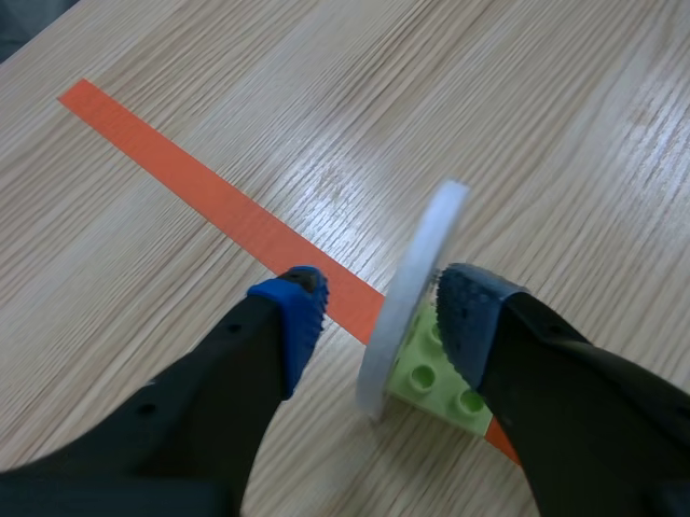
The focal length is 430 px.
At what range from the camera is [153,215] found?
20.5 cm

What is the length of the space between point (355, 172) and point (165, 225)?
9.4cm

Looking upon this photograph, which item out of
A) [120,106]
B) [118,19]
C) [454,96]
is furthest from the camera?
[118,19]

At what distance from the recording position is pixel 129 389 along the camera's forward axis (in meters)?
0.172

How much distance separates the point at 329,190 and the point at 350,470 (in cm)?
11.7

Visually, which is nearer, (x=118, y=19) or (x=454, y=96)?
(x=454, y=96)

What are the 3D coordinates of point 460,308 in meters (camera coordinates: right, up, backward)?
(0.034, -0.012, -0.128)

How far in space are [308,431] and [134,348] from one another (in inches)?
3.32

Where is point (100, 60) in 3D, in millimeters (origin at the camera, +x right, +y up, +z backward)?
(-153, 128, -258)

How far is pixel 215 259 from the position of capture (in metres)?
0.190

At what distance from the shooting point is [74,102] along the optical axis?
246 mm

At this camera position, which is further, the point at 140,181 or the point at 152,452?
the point at 140,181

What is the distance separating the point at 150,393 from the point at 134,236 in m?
0.144

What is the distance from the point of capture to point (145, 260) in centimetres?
19.6

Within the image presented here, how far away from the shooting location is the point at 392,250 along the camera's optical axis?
178 mm

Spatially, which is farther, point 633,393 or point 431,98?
point 431,98

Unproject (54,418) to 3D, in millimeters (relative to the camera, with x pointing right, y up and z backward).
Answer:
(-121, -62, -173)

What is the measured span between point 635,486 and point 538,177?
0.139m

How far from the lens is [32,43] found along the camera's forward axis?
0.275m

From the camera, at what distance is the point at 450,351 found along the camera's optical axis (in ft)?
0.448

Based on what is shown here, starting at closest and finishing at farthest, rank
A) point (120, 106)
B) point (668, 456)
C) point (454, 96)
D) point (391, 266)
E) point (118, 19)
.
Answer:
point (668, 456) → point (391, 266) → point (454, 96) → point (120, 106) → point (118, 19)

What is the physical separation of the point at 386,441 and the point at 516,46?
0.197 meters

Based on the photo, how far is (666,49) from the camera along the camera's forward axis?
0.642 ft
